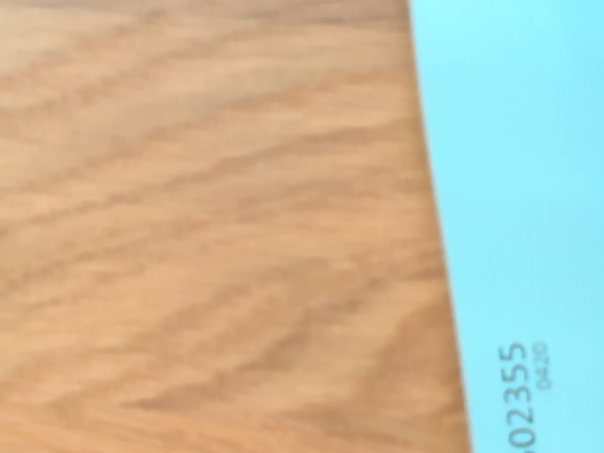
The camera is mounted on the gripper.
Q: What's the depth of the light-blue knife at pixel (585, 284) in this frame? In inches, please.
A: 5.4
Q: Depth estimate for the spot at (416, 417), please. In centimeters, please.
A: 14.1
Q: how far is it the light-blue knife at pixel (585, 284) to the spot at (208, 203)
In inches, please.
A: 1.8
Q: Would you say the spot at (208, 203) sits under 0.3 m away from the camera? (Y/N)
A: Y
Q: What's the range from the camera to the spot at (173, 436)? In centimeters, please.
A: 14.1
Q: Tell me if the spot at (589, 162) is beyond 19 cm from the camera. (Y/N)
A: N
